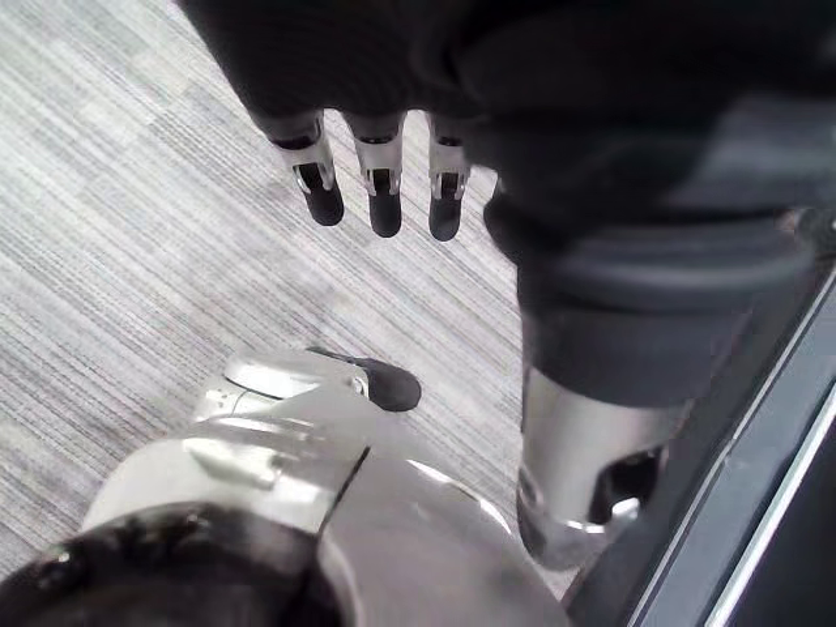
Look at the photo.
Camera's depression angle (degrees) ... 79
